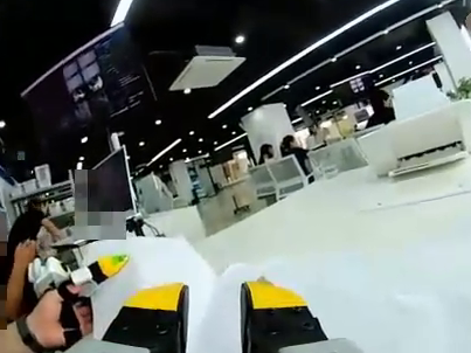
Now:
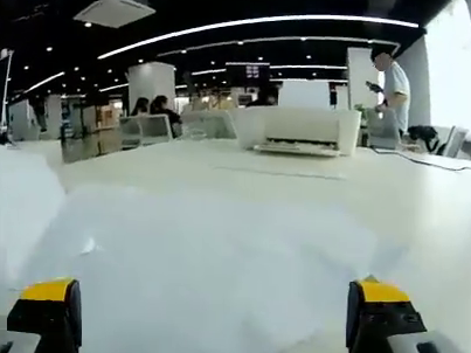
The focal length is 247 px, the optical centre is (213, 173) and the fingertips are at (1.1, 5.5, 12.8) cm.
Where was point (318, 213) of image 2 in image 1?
[462, 245]
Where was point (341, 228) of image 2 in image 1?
out of view
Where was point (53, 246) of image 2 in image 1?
[215, 338]
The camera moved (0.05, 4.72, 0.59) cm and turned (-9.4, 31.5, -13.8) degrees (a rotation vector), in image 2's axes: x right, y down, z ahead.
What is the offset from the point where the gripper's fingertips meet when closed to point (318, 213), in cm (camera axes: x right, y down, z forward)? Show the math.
In image 1: (462, 245)
Lens distortion: too large to triangulate
Depth by eye ≈ 29.3 cm
Right of the camera ≈ 13.4 cm
Down from the camera ≈ 5.2 cm
From the fingertips = (right, down, depth) - fingertips = (13.4, 5.2, 29.3) - (1.1, 5.5, 12.8) = (12.3, -0.3, 16.5) cm
Between the fingers? no
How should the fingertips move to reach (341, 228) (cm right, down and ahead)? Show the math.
In image 1: out of view, so can't triangulate
Depth by eye ≈ 24.7 cm
Right of the camera ≈ 14.5 cm
Down from the camera ≈ 6.3 cm
From the fingertips = (right, down, depth) - fingertips = (14.5, 6.3, 24.7) - (1.1, 5.5, 12.8) = (13.4, 0.8, 11.9) cm
Between the fingers? no
